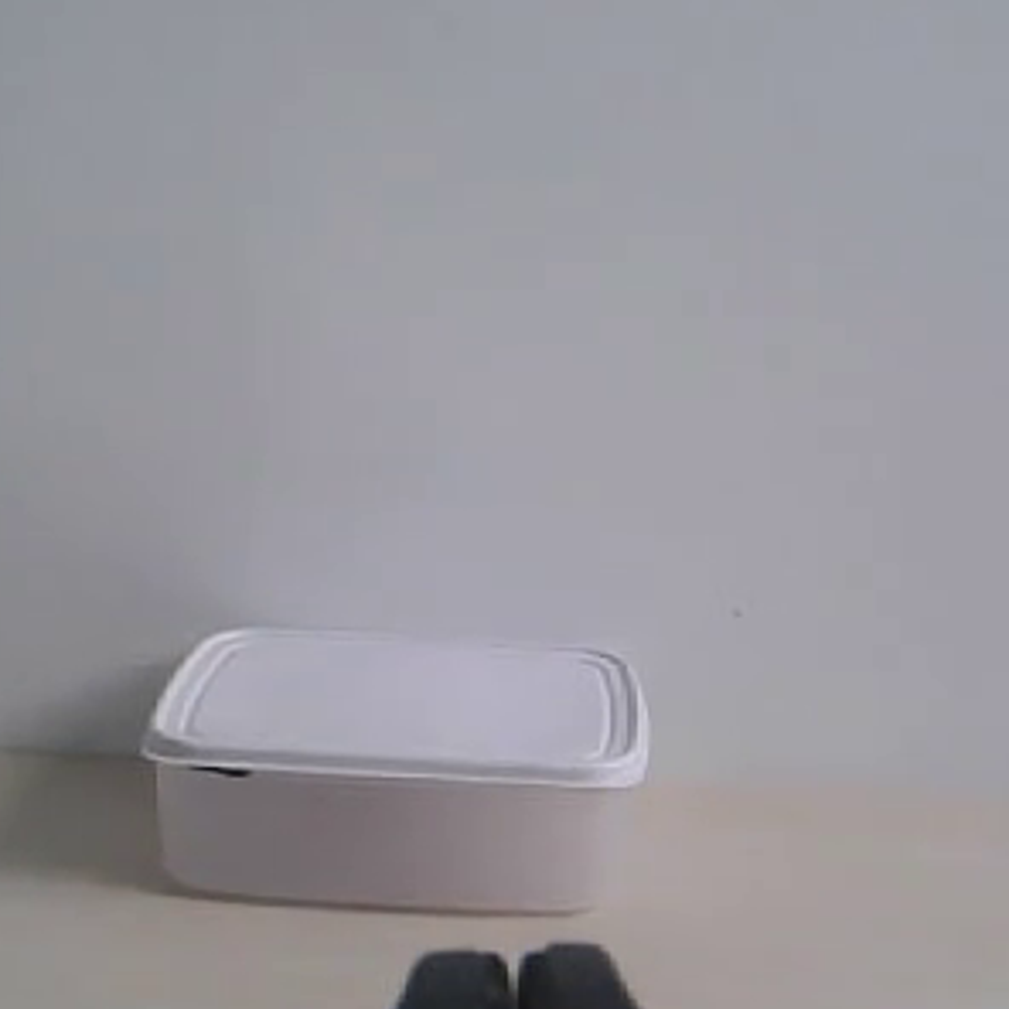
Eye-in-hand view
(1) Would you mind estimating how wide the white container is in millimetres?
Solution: Just about 176 mm.
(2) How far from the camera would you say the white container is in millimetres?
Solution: 601 mm, roughly.
